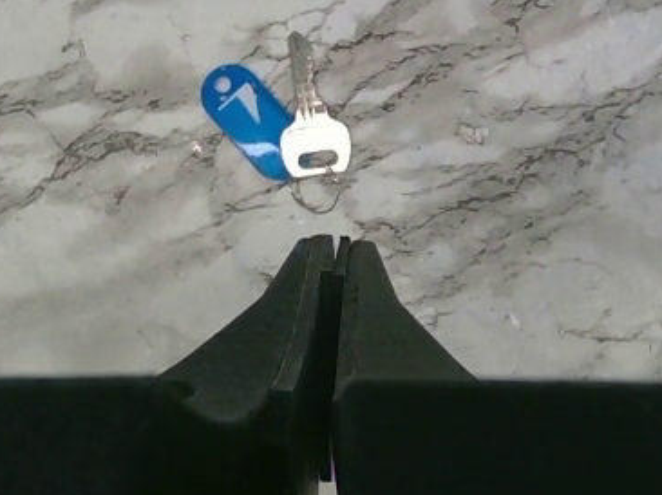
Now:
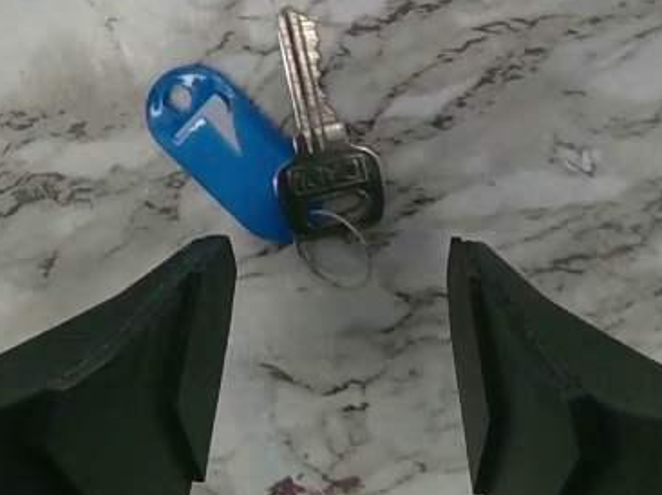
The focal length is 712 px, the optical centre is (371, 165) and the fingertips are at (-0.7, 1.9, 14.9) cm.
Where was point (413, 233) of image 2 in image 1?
[367, 180]
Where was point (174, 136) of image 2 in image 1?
[217, 109]
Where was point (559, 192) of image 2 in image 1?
[462, 155]
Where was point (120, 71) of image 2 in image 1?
[187, 67]
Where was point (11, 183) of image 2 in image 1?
[104, 138]
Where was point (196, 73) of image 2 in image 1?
[235, 70]
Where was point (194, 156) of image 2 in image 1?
[229, 122]
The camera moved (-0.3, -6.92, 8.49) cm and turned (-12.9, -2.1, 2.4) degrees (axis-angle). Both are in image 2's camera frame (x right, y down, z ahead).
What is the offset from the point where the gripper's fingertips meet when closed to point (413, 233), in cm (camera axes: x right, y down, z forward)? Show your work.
In image 1: (367, 180)
Lens distortion: small
Corrected for the turn = (367, 180) rotated by (12.9, 2.1, -2.4) degrees = (391, 17)
Shift in y = 17 - 233 = -216 px
Pixels from centre = 17 - 165 = -148 px
Depth = (focal length * move down - pixels from centre * move ahead) / shift = (712 * (-6.92) - (-148) * 8.49) / (-216) = (-4927.04 - (-1256.52)) / (-216) = -3670.52 / (-216) = 17.0 cm
Right of the camera = (x - centre x) * depth / focal length = (413 - 371) * 17.0 / 712 = 1.0 cm
Down from the camera = (y - centre y) * depth / focal length = (233 - 165) * 17.0 / 712 = 1.6 cm
From the fingertips = (right, down, depth) - fingertips = (1.0, 1.6, 17.0) - (-0.7, 1.9, 14.9) = (1.7, -0.3, 2.1) cm
Would closing now pinch that exact spot? no
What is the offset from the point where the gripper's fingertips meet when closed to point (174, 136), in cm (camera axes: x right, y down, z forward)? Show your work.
In image 1: (217, 109)
Lens distortion: small
Corrected for the turn = (217, 109) rotated by (12.9, 2.1, -2.4) degrees = (232, -51)
Shift in y = -51 - 136 = -187 px
Pixels from centre = -51 - 165 = -216 px
Depth = (focal length * move down - pixels from centre * move ahead) / shift = (712 * (-6.92) - (-216) * 8.49) / (-187) = (-4927.04 - (-1833.84)) / (-187) = -3093.2 / (-187) = 16.5 cm
Right of the camera = (x - centre x) * depth / focal length = (174 - 371) * 16.5 / 712 = -4.6 cm
Down from the camera = (y - centre y) * depth / focal length = (136 - 165) * 16.5 / 712 = -0.7 cm
From the fingertips = (right, down, depth) - fingertips = (-4.6, -0.7, 16.5) - (-0.7, 1.9, 14.9) = (-3.9, -2.6, 1.6) cm
Would closing now pinch that exact spot? no
